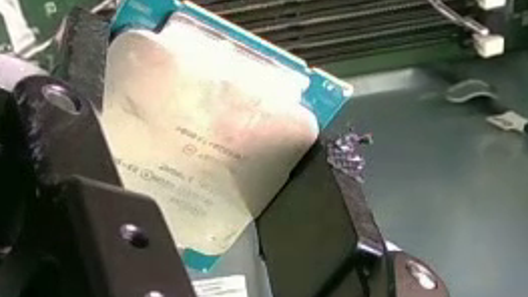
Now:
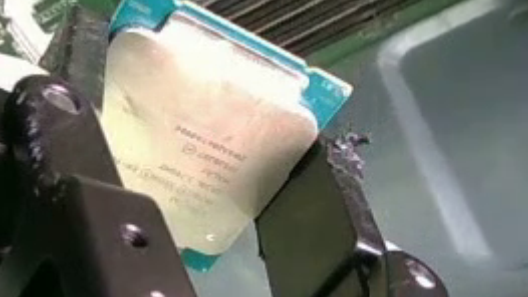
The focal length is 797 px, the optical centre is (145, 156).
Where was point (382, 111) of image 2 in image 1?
hidden
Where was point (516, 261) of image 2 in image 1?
out of view
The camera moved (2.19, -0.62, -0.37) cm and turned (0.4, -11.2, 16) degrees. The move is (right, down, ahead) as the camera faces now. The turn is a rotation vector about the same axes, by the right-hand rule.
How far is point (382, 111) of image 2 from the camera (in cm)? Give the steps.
Match in image 1: hidden, so can't triangulate
Estimated depth ≈ 28.2 cm
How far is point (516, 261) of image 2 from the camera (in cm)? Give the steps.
Match in image 1: out of view, so can't triangulate
Estimated depth ≈ 20.8 cm
